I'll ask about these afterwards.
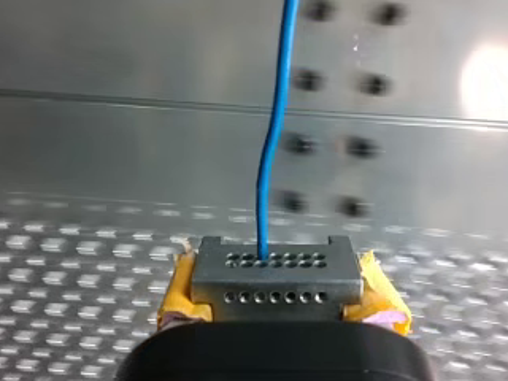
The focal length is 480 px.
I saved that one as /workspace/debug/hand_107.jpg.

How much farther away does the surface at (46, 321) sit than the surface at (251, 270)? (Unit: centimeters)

16.1

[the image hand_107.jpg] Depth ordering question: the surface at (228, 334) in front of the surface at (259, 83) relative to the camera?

yes

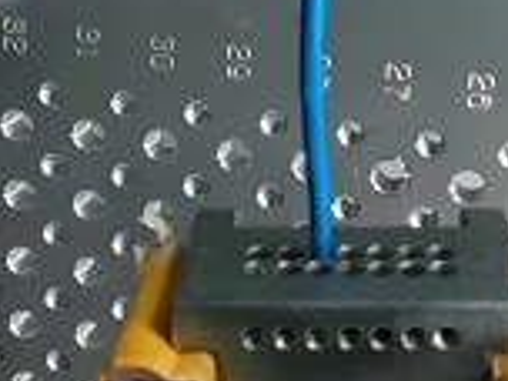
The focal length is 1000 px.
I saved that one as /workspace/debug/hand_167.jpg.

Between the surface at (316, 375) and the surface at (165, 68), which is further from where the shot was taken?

surface at (165, 68)

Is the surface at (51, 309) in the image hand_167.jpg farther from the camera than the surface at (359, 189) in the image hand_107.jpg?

yes

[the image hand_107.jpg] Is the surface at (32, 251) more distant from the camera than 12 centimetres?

yes

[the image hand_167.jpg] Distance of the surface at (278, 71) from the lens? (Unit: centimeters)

24.6

